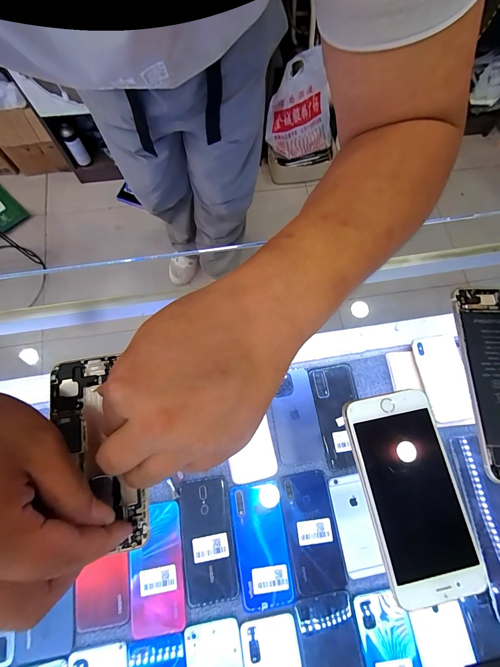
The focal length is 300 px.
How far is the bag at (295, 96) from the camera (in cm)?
124.3
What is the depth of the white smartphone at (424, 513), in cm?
21.5
